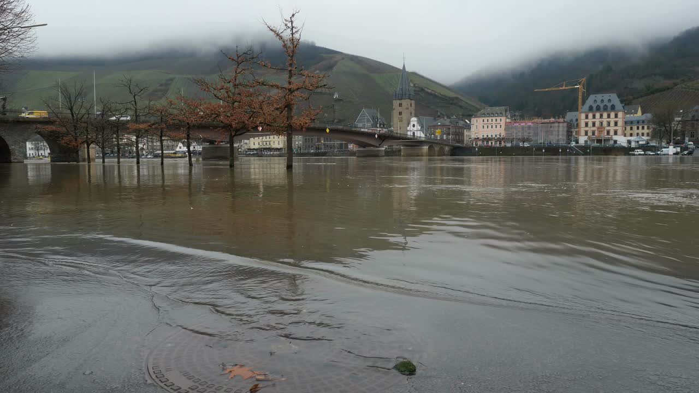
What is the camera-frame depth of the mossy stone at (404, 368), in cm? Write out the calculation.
Opposite edges: (392, 367), (416, 367)
Real size parallel to the image plane ≈ 16.9 cm
Size in pixels = 416 − 392 = 24 px
Focal length ≈ 490 px
Distance from the camera = focal length × real size / size in pixels = 490 × 16.9 / 24 = 345.0 cm
